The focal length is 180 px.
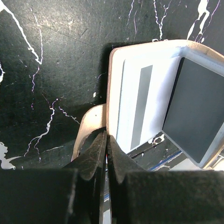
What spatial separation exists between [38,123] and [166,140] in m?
0.208

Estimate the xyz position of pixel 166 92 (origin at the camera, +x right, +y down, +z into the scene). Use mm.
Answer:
(52, -19, 175)

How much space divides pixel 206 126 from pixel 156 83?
58mm

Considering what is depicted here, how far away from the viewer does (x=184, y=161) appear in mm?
426

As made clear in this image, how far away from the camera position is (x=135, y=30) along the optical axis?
4.70 inches

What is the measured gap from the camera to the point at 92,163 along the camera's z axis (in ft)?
0.279

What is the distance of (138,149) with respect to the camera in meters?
0.235

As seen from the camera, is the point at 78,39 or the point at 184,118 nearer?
the point at 78,39

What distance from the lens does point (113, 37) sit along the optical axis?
11.3 cm

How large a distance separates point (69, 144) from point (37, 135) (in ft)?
0.103

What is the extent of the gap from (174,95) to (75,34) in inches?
4.71

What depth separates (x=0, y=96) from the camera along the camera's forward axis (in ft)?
0.304

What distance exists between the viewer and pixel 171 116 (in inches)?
7.67

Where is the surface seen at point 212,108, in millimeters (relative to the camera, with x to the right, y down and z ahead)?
(82, -3, 151)

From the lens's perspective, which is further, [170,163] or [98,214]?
[170,163]

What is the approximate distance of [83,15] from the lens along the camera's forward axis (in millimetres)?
94

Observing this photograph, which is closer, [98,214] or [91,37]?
[98,214]
